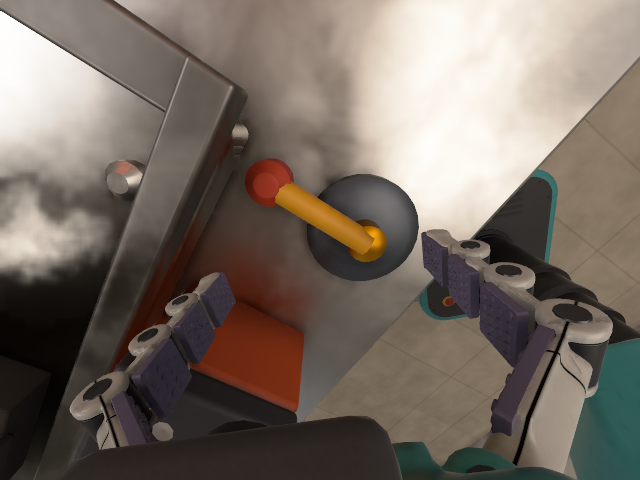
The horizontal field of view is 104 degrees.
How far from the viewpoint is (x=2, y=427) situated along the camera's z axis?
0.623ft

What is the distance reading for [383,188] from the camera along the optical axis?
0.184 m

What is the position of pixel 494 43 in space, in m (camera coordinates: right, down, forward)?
(0.115, -0.129, 0.164)

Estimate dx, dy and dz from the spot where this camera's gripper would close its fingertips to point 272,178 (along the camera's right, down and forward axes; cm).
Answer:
(-3.1, -5.5, 0.6)

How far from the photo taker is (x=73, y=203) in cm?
16.0

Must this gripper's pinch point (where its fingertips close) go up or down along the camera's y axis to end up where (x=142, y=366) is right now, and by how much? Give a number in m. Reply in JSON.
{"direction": "down", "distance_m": 0.027}

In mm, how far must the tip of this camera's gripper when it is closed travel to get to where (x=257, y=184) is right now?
66

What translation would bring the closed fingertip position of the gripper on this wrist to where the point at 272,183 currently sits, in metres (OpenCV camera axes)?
(-0.031, -0.052, 0.007)

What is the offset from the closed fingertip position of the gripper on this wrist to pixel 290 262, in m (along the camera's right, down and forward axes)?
(-0.028, 0.003, 0.076)

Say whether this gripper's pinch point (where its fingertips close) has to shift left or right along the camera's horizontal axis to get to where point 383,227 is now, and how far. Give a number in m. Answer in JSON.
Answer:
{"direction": "right", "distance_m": 0.047}

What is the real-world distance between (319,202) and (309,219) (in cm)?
1.3

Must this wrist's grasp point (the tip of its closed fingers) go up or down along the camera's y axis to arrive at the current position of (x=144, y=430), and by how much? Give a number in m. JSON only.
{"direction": "down", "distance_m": 0.033}

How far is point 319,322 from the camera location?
0.250 m

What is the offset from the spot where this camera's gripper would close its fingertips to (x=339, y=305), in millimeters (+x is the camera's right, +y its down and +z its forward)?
(17, 46, 93)

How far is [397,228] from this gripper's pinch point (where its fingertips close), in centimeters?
7.8

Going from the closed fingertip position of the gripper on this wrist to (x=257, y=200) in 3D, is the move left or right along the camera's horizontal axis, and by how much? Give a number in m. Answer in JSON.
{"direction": "left", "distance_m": 0.043}

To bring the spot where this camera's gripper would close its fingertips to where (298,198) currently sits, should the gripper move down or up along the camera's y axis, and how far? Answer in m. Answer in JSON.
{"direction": "up", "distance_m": 0.044}

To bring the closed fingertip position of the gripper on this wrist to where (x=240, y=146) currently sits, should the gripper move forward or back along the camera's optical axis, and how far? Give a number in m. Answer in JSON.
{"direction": "forward", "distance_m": 0.024}

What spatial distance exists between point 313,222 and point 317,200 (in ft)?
0.049

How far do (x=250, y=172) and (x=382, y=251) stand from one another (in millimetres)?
104
